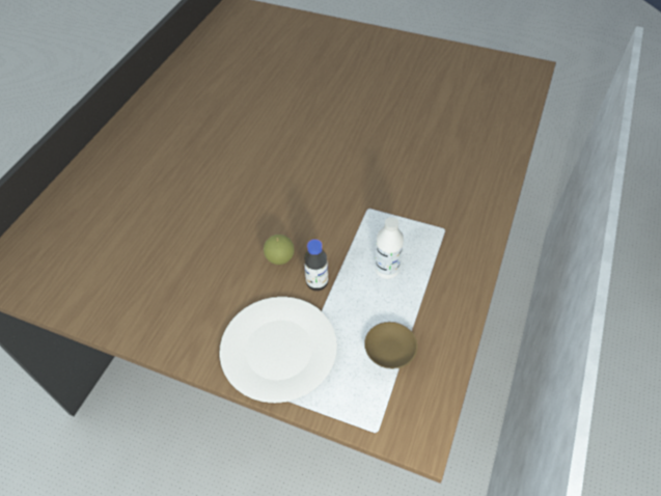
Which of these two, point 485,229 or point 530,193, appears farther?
point 530,193

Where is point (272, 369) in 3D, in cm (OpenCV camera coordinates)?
(-12.2, 25.6, 121.8)

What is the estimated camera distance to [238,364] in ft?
4.00

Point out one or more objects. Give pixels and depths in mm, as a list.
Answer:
- bottle (315, 266): 1261 mm
- plate (278, 350): 1246 mm
- bowl (390, 345): 1248 mm

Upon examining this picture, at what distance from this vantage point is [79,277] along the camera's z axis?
1376mm

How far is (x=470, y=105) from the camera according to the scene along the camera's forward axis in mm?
1726

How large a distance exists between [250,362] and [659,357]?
5.236 ft

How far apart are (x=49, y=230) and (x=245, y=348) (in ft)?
2.05

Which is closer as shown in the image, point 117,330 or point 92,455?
point 117,330

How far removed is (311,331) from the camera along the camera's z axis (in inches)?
49.93

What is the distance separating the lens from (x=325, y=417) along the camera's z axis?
1158 mm

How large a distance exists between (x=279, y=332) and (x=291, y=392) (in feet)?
0.48

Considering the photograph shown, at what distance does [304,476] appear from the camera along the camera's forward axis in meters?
1.85

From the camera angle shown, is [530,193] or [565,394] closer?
[565,394]

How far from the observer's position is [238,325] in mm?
1274

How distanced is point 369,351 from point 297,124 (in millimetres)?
762

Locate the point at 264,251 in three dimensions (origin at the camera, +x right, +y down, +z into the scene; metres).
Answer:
(-0.156, 0.009, 1.362)

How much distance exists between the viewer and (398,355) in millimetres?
1233
